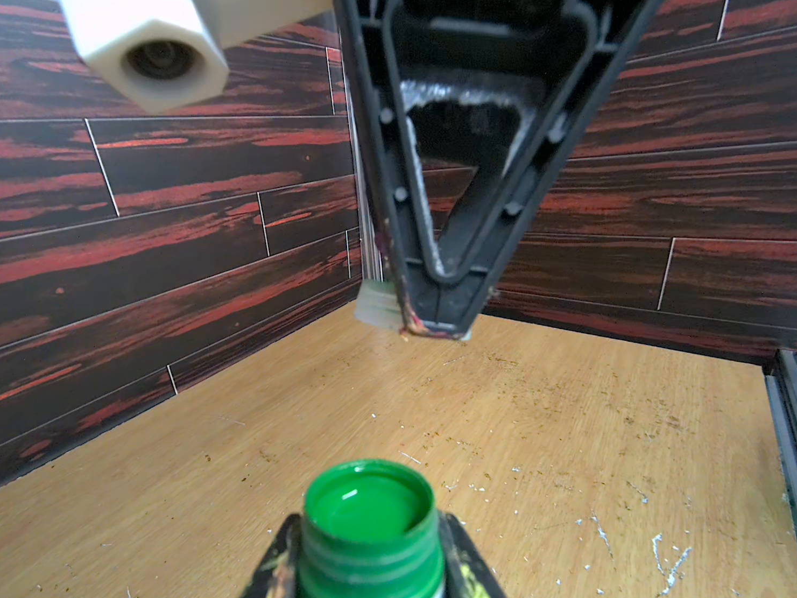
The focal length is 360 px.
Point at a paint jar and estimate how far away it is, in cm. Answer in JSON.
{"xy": [360, 591], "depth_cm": 6.1}
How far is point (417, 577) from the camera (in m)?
0.063
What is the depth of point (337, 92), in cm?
74.2
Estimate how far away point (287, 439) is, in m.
0.458
